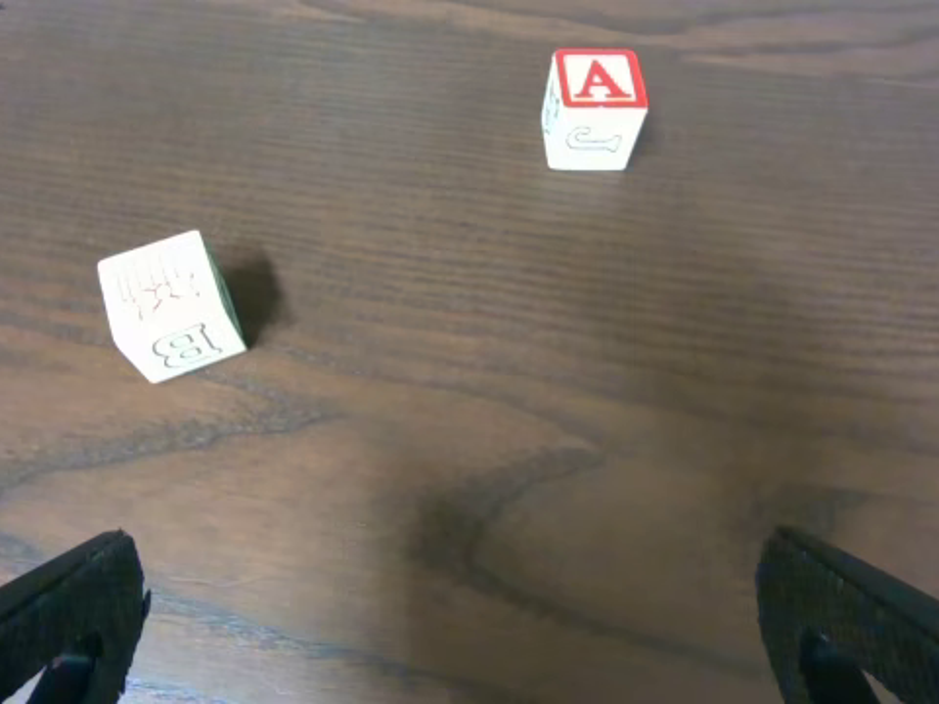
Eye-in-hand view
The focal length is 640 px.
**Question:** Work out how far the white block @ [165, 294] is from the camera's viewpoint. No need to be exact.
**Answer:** I'd say 7 in.

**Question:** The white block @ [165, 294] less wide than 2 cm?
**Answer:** no

